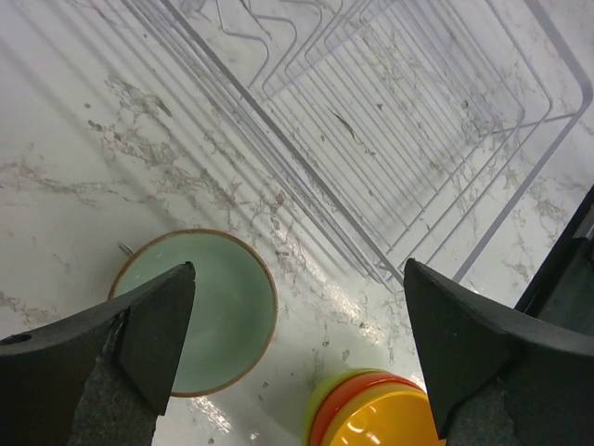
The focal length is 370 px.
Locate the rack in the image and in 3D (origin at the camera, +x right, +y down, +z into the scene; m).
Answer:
(390, 121), at (0.101, -0.118, 0.416)

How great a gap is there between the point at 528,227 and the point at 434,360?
44.6 centimetres

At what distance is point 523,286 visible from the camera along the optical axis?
0.463m

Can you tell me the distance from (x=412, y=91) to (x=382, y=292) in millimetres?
239

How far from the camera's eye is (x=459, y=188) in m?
0.442

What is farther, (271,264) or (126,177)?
(271,264)

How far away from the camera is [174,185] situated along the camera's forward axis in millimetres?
326

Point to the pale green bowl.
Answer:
(195, 311)

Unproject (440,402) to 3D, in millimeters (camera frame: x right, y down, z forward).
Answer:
(42, 55, 111)

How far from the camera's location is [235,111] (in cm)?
35.4

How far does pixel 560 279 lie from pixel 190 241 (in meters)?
0.484

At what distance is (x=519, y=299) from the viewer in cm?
45.8

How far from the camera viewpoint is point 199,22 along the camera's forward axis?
350mm

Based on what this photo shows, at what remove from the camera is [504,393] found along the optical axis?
0.246ft

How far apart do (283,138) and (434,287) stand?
28.0 centimetres

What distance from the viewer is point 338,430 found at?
25.6cm

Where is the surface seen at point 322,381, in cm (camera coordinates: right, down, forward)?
(2.0, 15.4, 35.5)

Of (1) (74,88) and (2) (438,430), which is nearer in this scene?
(2) (438,430)

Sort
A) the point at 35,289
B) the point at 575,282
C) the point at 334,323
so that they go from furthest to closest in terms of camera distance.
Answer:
the point at 575,282 → the point at 334,323 → the point at 35,289
